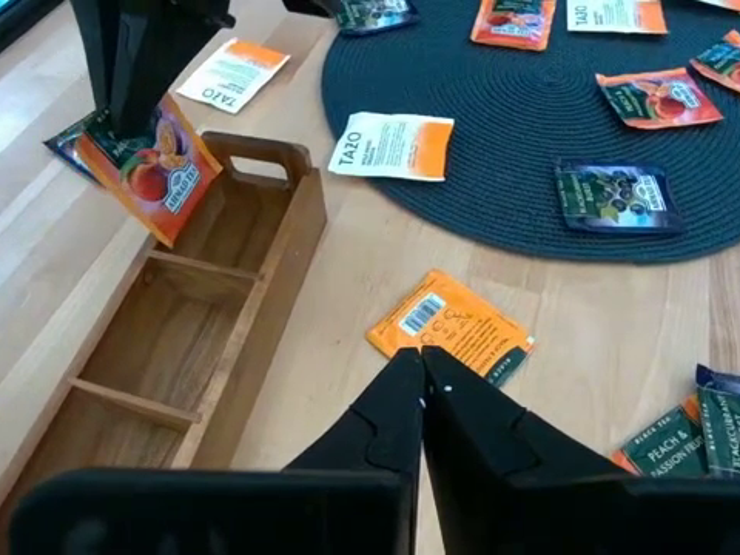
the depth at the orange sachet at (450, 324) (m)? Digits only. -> 0.292
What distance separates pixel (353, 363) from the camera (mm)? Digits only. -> 286
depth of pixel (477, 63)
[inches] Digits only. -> 17.0
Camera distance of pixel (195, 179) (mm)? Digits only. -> 282
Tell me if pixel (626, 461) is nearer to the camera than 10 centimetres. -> no
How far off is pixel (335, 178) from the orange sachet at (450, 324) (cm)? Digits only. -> 14.4
